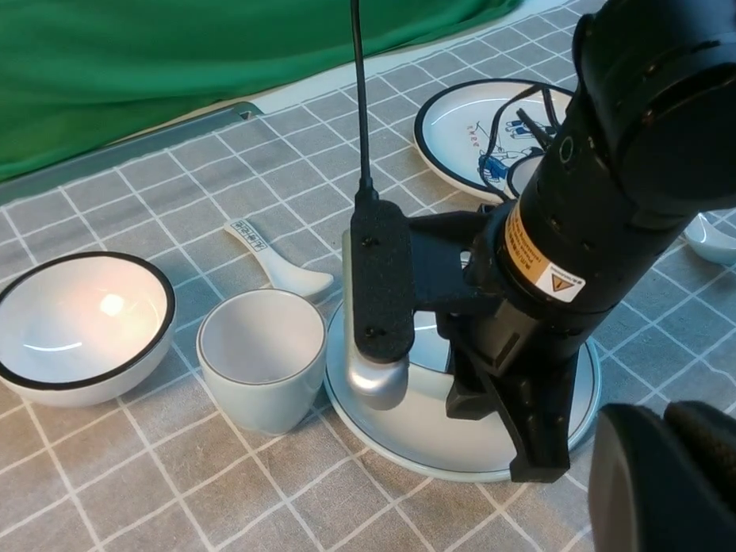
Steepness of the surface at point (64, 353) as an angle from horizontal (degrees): 18
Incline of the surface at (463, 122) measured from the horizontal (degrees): 10
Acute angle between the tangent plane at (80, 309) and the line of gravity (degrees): 56
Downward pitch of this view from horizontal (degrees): 45
